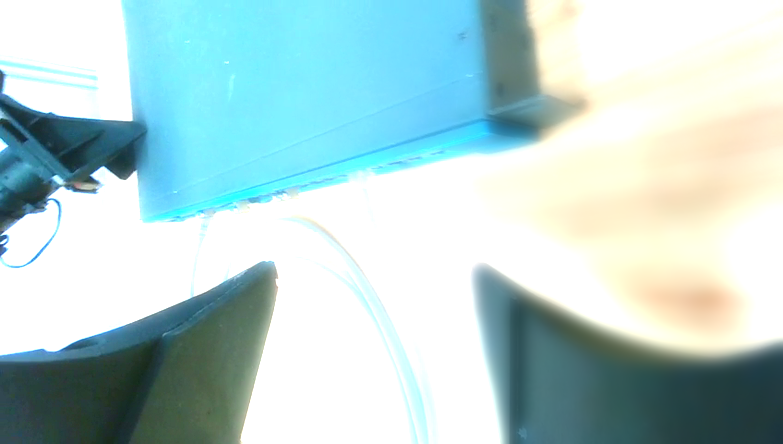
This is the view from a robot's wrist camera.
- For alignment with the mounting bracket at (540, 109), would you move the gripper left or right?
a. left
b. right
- b
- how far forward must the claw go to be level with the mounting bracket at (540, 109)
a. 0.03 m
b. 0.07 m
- a
